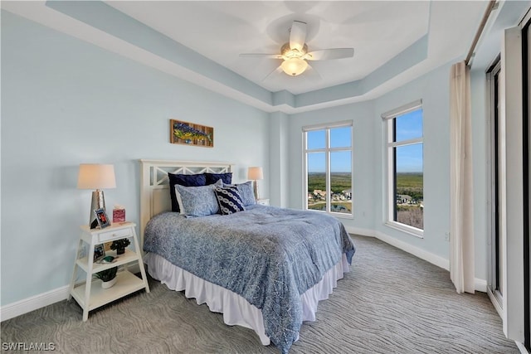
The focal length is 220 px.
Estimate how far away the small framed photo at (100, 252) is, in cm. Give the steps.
Edges: (99, 244), (99, 260)
True span: about 15.5 cm
Apparent span = 260 - 244 = 16 px
Depth = focal length * true span / apparent span = 220 * 15.5 / 16 = 213.1 cm
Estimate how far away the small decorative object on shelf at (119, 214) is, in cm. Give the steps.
Edges: (118, 205), (118, 223)
True span: about 18.5 cm
Apparent span = 223 - 205 = 18 px
Depth = focal length * true span / apparent span = 220 * 18.5 / 18 = 226.1 cm
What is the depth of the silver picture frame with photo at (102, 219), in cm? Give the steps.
Edges: (99, 208), (105, 227)
True span: about 19.0 cm
Apparent span = sqrt((105 - 99)^2 + (227 - 208)^2) = 20 px
Depth = focal length * true span / apparent span = 220 * 19.0 / 20 = 209.0 cm
